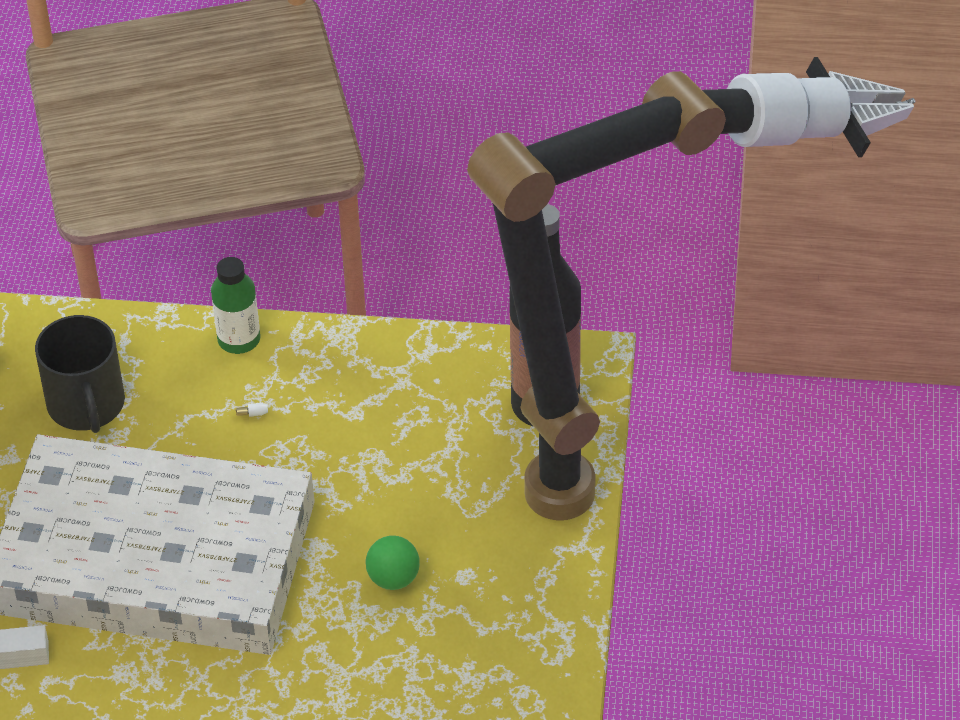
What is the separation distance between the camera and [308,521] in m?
3.174

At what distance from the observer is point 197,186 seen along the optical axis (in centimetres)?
417.7

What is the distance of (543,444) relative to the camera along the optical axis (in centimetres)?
310.9

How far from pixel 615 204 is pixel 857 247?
58.4 centimetres

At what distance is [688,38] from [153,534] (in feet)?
7.098

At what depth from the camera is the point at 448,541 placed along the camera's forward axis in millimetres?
3157

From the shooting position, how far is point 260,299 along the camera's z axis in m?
4.653

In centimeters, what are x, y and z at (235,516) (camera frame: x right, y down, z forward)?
(-25.7, 16.4, 311.7)

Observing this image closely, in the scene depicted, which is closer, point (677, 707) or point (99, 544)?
point (99, 544)

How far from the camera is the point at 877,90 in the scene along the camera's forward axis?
3059 mm

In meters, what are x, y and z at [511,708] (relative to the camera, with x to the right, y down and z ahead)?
(0.032, 0.354, 3.018)

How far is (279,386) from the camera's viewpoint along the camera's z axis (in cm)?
330.1

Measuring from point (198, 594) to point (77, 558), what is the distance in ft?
0.451

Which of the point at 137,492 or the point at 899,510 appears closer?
the point at 137,492

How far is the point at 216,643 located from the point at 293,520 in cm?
15.3

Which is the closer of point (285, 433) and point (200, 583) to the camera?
point (200, 583)

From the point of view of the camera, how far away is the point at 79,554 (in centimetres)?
308.9

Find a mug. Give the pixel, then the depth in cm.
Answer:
(80,372), 331.5 cm

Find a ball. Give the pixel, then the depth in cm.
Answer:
[392, 562], 307.7 cm
